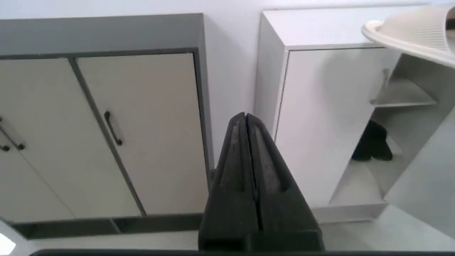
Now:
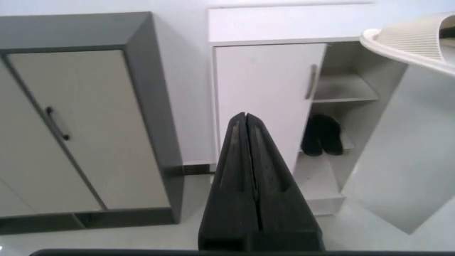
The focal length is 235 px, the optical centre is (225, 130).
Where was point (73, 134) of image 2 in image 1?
[126, 139]
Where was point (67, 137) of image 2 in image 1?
[120, 142]
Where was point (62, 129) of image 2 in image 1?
[117, 134]
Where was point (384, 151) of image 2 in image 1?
[441, 157]
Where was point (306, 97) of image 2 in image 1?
[372, 102]
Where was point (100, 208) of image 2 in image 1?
[140, 213]
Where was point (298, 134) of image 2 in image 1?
[354, 140]
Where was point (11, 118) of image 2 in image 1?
[68, 123]
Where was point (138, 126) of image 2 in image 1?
[195, 132]
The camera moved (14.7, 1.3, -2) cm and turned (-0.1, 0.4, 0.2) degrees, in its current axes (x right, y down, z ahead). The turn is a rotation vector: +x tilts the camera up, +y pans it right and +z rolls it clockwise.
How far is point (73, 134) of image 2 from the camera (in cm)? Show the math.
Same point in image 1: (126, 139)
Lens distortion: small
With the camera's turn undone = (126, 139) rotated by (0.1, -0.4, -0.2) degrees = (124, 139)
Parallax in x = 124 − 73 = 51 px
Pixels from centre = 124 − 225 = -101 px
Depth = (focal length × move right − pixels from centre × move ahead) ÷ parallax = (235 × 14.7 − (-101) × (-2)) ÷ 51 = (3454.5 − 202) ÷ 51 = 3252.5 ÷ 51 = 63.8 cm
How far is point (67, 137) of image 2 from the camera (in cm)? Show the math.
Same point in image 1: (120, 142)
Lens distortion: small
With the camera's turn undone = (120, 142) rotated by (0.1, -0.4, -0.2) degrees = (118, 142)
Parallax in x = 118 − 67 = 51 px
Pixels from centre = 118 − 225 = -107 px
Depth = (focal length × move right − pixels from centre × move ahead) ÷ parallax = (235 × 14.7 − (-107) × (-2)) ÷ 51 = (3454.5 − 214) ÷ 51 = 3240.5 ÷ 51 = 63.5 cm
